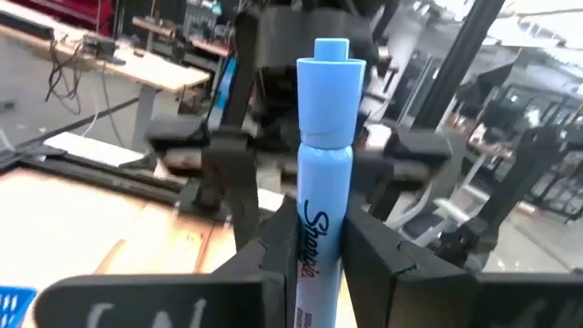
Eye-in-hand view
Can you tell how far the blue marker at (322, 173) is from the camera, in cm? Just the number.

8.5

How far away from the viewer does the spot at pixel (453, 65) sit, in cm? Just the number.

52.7

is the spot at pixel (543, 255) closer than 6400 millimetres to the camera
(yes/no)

Yes.

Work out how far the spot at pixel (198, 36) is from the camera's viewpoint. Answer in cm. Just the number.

396.6

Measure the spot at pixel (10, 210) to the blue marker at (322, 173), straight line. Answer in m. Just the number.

0.616

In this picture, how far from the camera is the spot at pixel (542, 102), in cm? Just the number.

451.5

